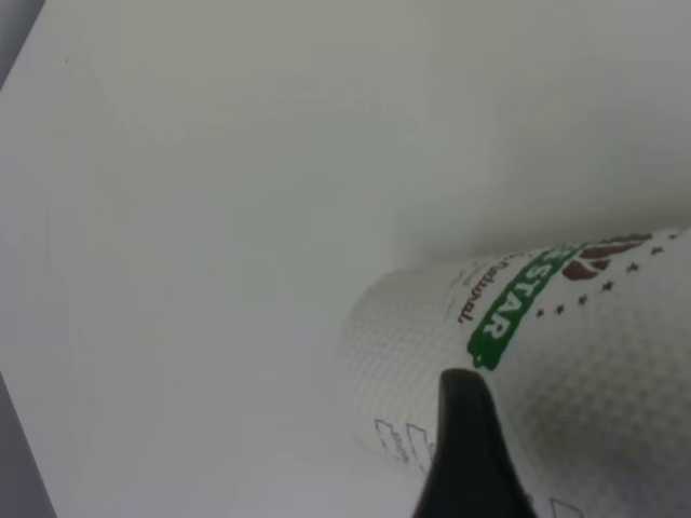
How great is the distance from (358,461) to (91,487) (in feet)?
0.897

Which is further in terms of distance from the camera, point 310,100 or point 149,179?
point 149,179

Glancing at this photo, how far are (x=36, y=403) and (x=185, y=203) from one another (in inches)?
10.66

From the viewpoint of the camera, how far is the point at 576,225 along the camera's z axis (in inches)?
7.69

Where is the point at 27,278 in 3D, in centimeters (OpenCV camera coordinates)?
(-22.1, 0.8, 45.4)

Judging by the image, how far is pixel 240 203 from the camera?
0.292 meters

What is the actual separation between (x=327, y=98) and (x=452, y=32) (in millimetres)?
57

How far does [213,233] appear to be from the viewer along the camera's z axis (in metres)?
0.310

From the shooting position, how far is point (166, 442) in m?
0.384

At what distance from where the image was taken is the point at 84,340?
0.420 m

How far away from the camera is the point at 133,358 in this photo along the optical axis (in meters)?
0.386

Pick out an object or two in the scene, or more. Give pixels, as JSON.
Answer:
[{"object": "cup", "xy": [583, 367]}]

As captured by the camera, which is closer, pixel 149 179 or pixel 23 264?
pixel 149 179

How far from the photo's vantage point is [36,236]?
430 millimetres

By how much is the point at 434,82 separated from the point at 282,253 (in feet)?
0.335

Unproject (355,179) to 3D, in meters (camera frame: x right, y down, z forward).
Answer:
(0.001, -0.033, 0.246)

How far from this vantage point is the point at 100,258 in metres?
0.382

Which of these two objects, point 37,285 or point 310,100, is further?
point 37,285
